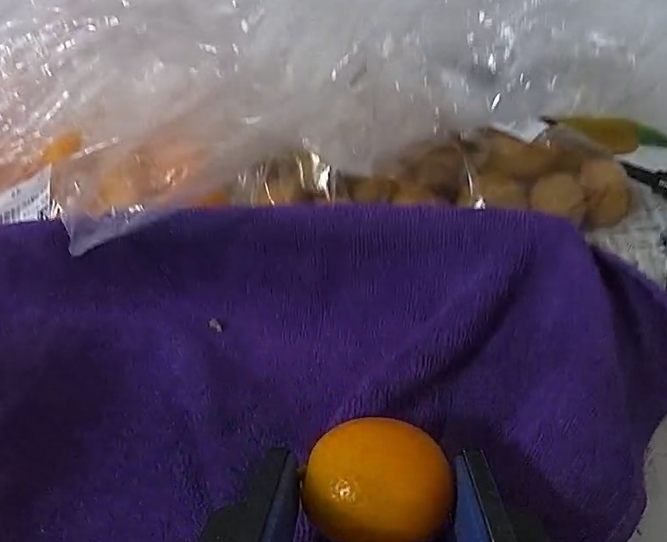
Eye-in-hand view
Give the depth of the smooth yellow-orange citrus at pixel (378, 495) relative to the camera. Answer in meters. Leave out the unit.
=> 0.101
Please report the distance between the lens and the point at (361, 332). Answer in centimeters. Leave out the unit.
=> 16.5
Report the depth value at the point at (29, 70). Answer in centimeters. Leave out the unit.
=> 22.7
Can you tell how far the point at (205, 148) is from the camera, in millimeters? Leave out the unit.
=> 192
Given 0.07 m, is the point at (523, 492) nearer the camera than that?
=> no
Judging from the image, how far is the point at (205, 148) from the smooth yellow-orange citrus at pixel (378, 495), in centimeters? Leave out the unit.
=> 14.1
